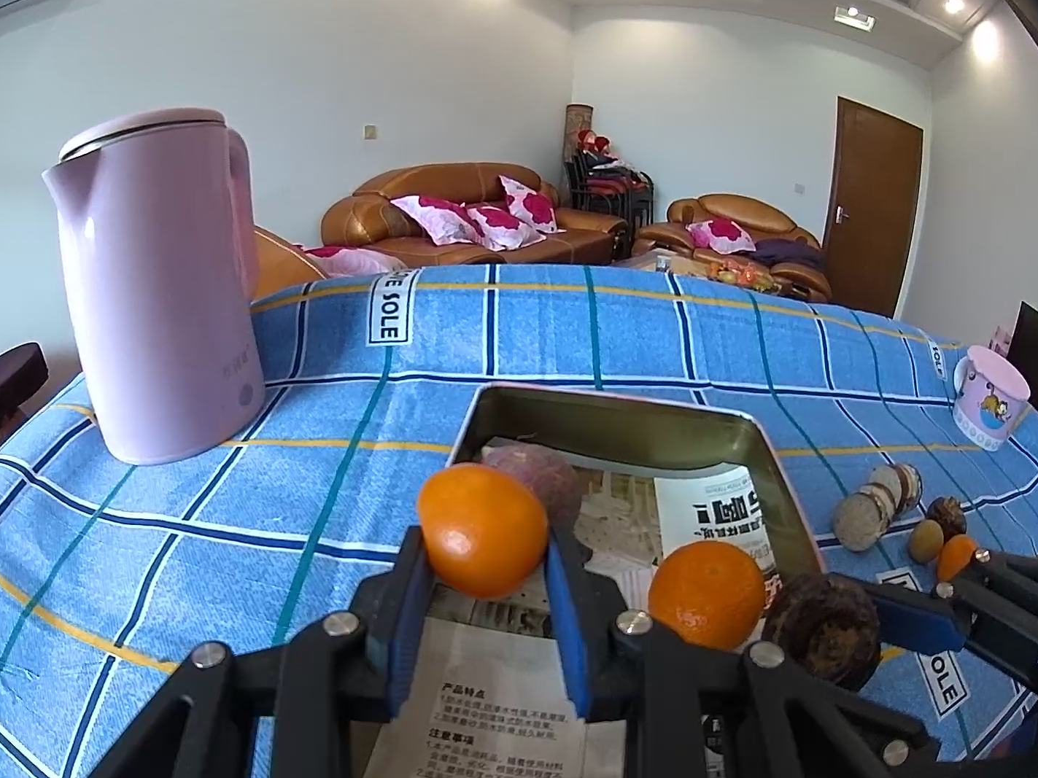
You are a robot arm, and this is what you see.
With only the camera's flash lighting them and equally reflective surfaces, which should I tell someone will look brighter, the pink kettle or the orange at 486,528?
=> the orange
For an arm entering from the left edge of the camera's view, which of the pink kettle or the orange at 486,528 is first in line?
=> the pink kettle
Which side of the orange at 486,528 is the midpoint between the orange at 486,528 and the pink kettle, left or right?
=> left
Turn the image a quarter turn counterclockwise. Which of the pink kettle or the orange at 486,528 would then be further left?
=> the pink kettle
